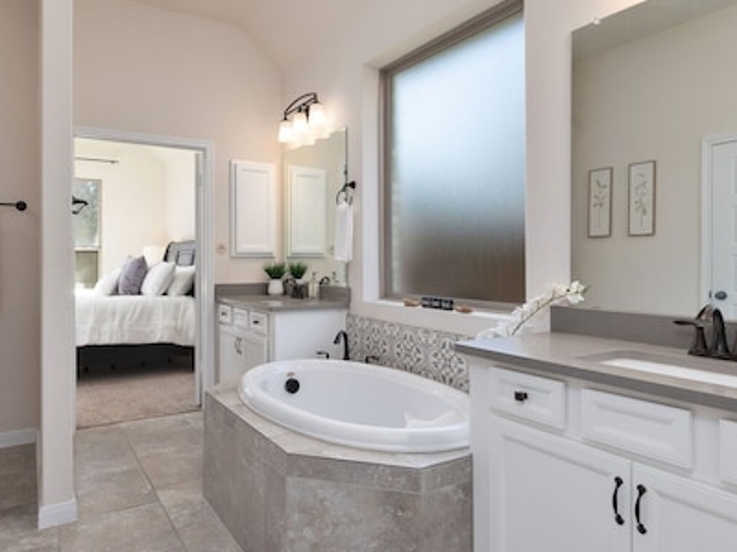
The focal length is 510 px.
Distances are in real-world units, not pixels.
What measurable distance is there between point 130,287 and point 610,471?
481cm

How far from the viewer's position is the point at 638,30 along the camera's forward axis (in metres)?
1.89

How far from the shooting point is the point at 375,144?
3334 millimetres

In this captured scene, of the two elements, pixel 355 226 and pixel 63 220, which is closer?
pixel 63 220

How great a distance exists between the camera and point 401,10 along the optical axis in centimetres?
289

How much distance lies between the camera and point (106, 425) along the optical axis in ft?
11.0

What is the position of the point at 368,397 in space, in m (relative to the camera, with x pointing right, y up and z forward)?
(-0.01, -0.64, 2.75)

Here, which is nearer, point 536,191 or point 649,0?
point 649,0

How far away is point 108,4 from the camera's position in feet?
11.1

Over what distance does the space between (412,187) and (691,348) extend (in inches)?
72.5

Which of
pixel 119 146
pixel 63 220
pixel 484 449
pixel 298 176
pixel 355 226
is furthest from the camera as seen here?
pixel 119 146

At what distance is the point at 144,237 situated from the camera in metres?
6.71

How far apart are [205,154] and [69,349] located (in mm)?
2131

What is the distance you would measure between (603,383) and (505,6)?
6.33 feet

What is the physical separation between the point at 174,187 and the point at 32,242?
3767 mm

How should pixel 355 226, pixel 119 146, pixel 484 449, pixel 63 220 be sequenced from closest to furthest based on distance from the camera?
pixel 484 449 → pixel 63 220 → pixel 355 226 → pixel 119 146

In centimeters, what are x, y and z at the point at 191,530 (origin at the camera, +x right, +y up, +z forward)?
(-76, -108, 214)

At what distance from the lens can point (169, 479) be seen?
261 centimetres

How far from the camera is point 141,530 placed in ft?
6.92

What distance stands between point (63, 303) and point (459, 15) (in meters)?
2.34

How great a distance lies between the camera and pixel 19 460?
9.15 ft

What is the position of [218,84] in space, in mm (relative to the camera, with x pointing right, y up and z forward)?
(-1177, 1498, 3863)

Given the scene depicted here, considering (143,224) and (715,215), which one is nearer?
(715,215)
